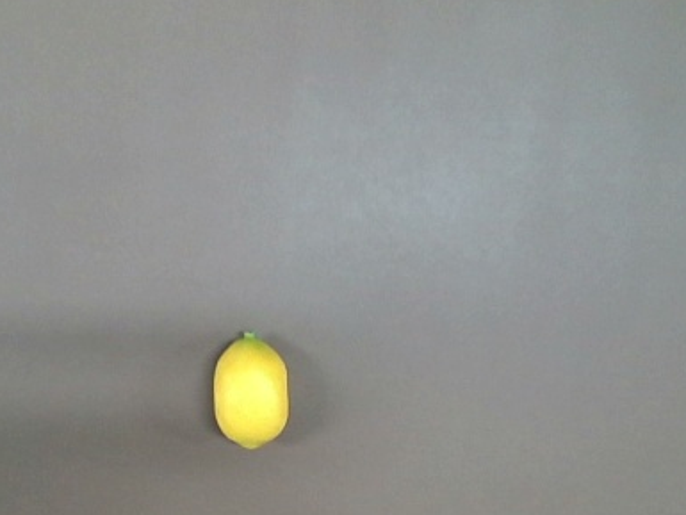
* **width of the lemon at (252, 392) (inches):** 2.4
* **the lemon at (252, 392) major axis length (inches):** 3.6
